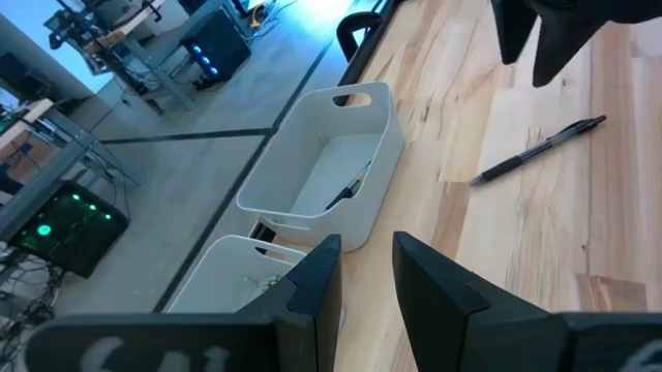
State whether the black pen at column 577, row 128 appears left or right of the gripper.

right

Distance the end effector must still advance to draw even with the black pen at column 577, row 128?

approximately 23.6 cm

